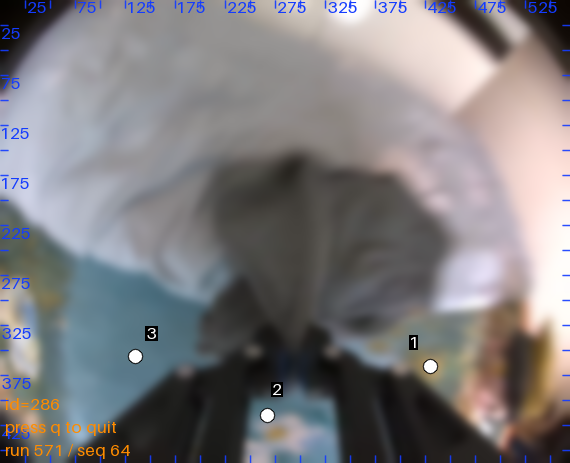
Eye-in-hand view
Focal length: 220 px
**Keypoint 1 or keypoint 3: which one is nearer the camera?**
Keypoint 3

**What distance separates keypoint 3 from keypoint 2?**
0.209 m

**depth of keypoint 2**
0.238 m

